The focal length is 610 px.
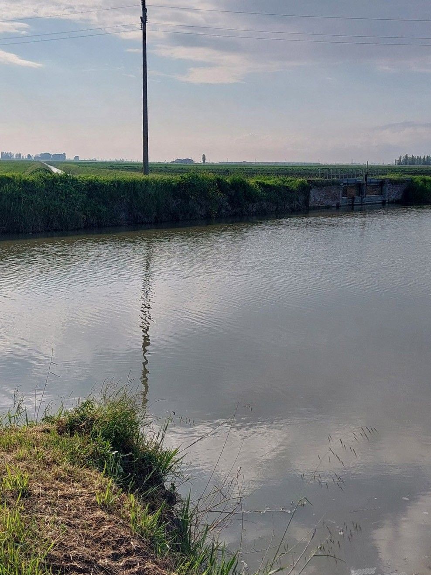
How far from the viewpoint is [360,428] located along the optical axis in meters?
5.73

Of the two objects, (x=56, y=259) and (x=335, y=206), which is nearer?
(x=56, y=259)

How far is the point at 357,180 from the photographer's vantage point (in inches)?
1467

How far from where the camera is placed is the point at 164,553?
10.7ft

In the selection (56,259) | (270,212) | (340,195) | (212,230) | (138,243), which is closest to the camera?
(56,259)

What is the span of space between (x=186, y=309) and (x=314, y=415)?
4565 mm

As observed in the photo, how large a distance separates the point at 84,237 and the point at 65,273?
6.96 metres

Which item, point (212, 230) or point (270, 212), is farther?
point (270, 212)

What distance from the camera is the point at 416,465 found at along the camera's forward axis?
5.06m

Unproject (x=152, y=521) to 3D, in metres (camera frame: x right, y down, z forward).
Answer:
(-0.36, 1.33, 3.45)

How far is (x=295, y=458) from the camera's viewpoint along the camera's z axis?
5113 millimetres

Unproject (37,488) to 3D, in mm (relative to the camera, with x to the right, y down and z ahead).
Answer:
(-1031, 1161, 3507)

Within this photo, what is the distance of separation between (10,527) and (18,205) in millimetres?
19202

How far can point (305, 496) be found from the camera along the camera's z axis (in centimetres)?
453

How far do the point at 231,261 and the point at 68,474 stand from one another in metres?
11.8

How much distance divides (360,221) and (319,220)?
68.7 inches

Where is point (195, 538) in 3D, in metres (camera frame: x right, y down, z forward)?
(-0.13, 1.58, 3.85)

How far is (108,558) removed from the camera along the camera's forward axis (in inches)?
118

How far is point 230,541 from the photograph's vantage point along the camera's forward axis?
3.94 m

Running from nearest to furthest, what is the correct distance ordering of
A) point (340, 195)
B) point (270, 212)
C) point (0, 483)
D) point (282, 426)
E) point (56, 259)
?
point (0, 483) < point (282, 426) < point (56, 259) < point (270, 212) < point (340, 195)

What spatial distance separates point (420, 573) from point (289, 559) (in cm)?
79

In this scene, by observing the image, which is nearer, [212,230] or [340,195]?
[212,230]

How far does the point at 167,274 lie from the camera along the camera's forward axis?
44.7 feet
